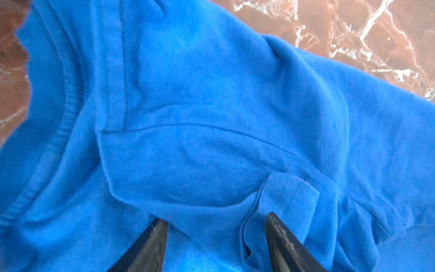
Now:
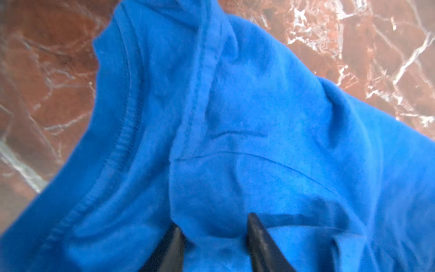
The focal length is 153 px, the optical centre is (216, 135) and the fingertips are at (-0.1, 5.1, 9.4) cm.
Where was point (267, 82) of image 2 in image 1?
[200, 44]
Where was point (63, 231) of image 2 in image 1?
[14, 217]
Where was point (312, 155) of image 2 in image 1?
[266, 117]
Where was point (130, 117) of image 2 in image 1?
[70, 103]
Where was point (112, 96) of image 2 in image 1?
[47, 84]
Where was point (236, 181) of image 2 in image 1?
[187, 153]
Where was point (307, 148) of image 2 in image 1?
[260, 111]
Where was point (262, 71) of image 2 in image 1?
[192, 34]
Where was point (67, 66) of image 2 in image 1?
[1, 62]
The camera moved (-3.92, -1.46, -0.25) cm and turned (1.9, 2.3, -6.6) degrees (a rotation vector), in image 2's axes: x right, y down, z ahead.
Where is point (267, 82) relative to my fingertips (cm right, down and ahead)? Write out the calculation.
Same point in image 1: (200, 44)
Lens distortion: small
Corrected for the turn = (200, 44) rotated by (-1.9, -2.3, 6.6) degrees = (204, 49)
Disparity in x = 204 - 267 = -63 px
Pixels from centre = 204 - 216 = -12 px
Depth = (focal length * move right - pixels from centre * move ahead) / disparity = (153 * (-3.92) - (-12) * (-0.25)) / (-63) = (-599.76 - 3) / (-63) = -602.76 / (-63) = 9.6 cm
Right of the camera: about 3.2 cm
Down from the camera: about -3.1 cm
From the fingertips = (right, down, depth) - fingertips = (3.2, -3.1, 9.6) - (-0.1, 5.1, 9.4) = (3.3, -8.2, 0.2) cm
Between the fingers? no
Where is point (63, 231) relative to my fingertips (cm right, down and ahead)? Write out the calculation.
Same point in image 1: (14, 217)
Lens distortion: small
Corrected for the turn = (14, 217) rotated by (-1.9, -2.3, 6.6) degrees = (-17, 203)
Disparity in x = -17 - 63 = -80 px
Pixels from centre = -17 - 216 = -233 px
Depth = (focal length * move right - pixels from centre * move ahead) / disparity = (153 * (-3.92) - (-233) * (-0.25)) / (-80) = (-599.76 - 58.25) / (-80) = -658.01 / (-80) = 8.2 cm
Right of the camera: about -8.3 cm
Down from the camera: about 4.9 cm
From the fingertips = (right, down, depth) - fingertips = (-8.3, 4.9, 8.2) - (-0.1, 5.1, 9.4) = (-8.2, -0.2, -1.2) cm
Between the fingers? no
